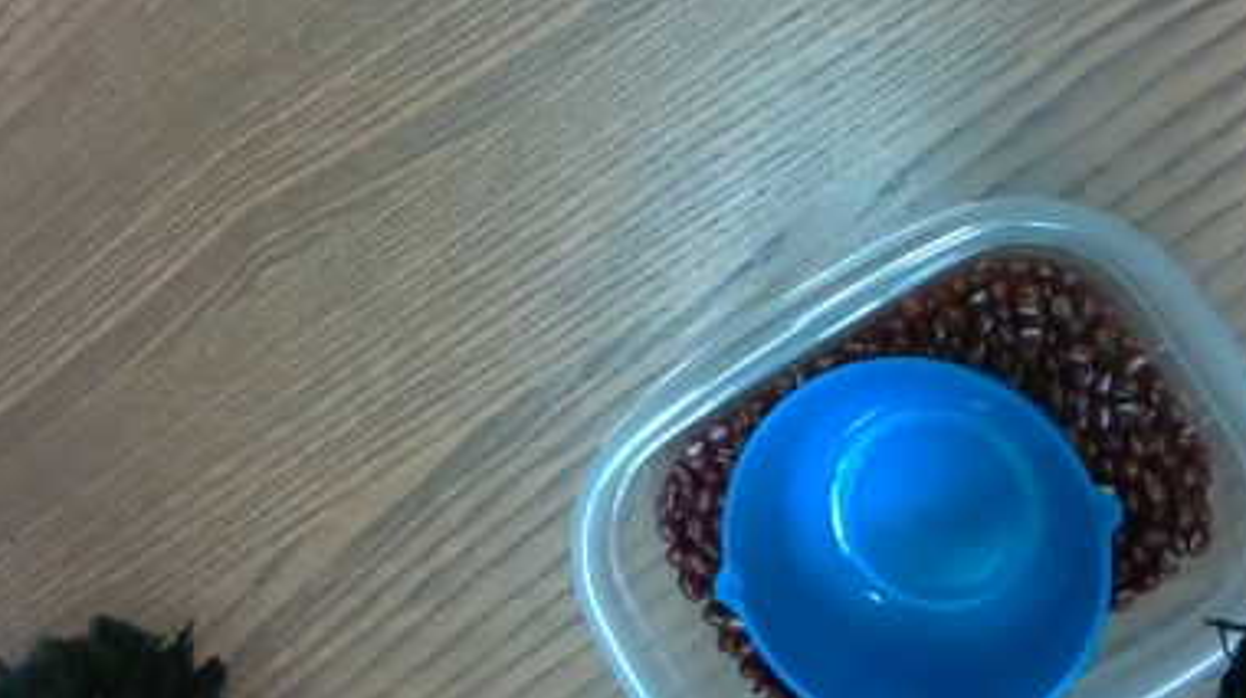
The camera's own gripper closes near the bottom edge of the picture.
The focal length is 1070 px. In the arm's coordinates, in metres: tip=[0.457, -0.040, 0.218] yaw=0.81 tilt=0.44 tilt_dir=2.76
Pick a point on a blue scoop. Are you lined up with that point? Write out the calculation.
Blue scoop: pixel (919, 509)
Spot straight below the gripper: (828, 423)
Offset right in the image ≈ 0.022 m
Offset up in the image ≈ -0.023 m
Image right, in the arm's axes = (cos(yaw), sin(yaw)) = (cos(0.81), sin(0.81)) = (0.689, 0.724)
Image up, in the arm's axes = (-sin(yaw), cos(yaw)) = (-0.724, 0.689)
Move = offset right * image right + offset up * image up = 0.022 * (0.689, 0.724) + (-0.023) * (-0.724, 0.689) = (0.032, 0.000) m
Target = tip + move = (0.457, -0.040) + (0.032, 0.000) = (0.489, -0.040) m
Length of the move = sqrt(0.032^2 + 0.000^2) = 0.032 m
Lined up (within 0.02 m)? 0.032 >= 0.02, so no
